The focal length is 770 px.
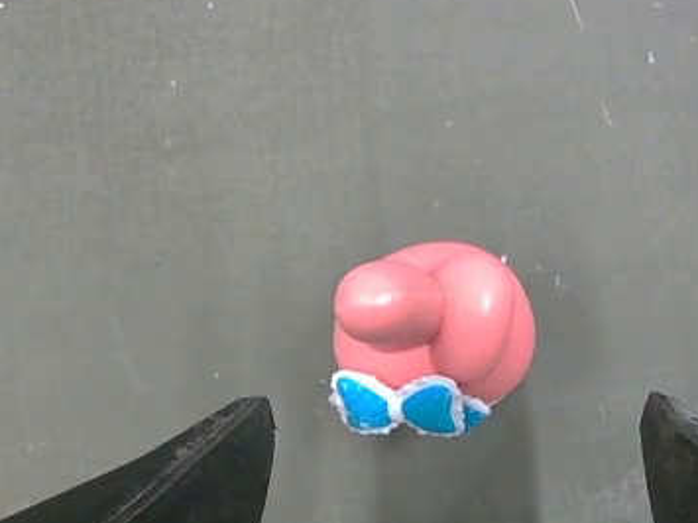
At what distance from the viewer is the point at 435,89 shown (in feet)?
0.746

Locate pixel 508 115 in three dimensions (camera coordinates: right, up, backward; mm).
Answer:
(47, 42, -223)

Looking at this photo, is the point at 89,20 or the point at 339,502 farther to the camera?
the point at 89,20

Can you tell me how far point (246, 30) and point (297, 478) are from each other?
13.2cm

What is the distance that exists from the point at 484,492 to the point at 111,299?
0.367ft

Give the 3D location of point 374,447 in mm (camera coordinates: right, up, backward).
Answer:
(7, -48, -196)

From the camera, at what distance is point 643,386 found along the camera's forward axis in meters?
0.194

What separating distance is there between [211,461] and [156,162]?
0.421 feet

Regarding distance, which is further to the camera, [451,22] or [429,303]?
[451,22]

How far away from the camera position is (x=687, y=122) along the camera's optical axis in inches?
8.53

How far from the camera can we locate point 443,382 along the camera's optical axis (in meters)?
0.145

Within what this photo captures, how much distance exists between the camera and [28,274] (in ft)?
0.723

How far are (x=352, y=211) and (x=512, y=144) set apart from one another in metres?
0.050

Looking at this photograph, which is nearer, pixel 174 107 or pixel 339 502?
pixel 339 502

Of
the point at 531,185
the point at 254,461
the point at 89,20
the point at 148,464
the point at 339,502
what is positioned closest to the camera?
the point at 148,464

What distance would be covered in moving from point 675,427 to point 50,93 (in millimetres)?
198

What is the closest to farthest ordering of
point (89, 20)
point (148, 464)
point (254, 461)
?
point (148, 464) < point (254, 461) < point (89, 20)

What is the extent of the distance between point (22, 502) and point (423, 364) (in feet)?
0.387

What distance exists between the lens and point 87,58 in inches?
9.49

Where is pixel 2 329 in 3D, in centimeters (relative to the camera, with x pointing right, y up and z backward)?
(-9.1, -1.9, -21.6)

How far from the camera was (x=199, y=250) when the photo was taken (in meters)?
0.218

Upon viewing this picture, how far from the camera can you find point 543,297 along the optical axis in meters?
0.204

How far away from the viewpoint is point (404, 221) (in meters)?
0.215
